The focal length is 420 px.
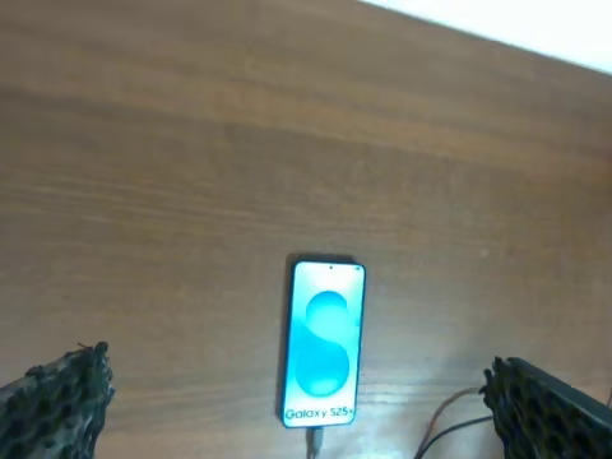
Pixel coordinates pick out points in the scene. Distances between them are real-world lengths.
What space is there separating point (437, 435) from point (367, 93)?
373 mm

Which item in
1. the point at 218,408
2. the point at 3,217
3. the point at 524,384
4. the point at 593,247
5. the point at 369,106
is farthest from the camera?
the point at 593,247

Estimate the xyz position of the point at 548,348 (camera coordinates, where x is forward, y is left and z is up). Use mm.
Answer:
(502, -298, -146)

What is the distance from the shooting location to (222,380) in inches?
14.67

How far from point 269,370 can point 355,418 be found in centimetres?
10.6

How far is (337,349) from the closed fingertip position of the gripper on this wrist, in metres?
0.32

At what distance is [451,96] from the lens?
46.1cm

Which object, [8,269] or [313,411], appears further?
[313,411]

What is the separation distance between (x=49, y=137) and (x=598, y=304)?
0.64m

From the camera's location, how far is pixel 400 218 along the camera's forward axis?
1.433ft

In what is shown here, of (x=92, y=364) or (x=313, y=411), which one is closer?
(x=92, y=364)

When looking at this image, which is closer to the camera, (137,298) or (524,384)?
(524,384)

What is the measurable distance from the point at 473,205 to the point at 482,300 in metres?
0.11

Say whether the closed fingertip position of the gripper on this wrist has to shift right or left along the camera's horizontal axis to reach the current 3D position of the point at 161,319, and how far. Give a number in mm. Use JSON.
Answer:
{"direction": "left", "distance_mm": 124}

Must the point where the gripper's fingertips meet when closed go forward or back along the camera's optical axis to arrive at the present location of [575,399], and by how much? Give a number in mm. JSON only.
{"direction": "back", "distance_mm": 24}

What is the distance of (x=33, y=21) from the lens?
32.9cm

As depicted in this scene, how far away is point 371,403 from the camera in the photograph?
42.1 centimetres

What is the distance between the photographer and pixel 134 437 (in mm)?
348

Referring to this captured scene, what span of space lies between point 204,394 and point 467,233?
0.32 m

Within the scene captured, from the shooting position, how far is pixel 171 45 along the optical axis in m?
0.36

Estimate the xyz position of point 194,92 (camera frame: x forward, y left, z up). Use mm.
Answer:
(369, 99, 122)

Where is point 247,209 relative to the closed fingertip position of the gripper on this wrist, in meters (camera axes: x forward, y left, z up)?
(0.289, 0.053, 0.052)

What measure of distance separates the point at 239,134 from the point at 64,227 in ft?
0.55

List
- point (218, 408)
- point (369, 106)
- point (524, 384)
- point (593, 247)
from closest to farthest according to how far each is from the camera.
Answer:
point (524, 384), point (218, 408), point (369, 106), point (593, 247)

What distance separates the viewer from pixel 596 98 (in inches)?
21.16

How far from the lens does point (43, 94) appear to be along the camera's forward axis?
331 mm

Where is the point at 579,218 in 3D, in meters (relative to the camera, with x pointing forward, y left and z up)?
(0.523, -0.349, 0.014)
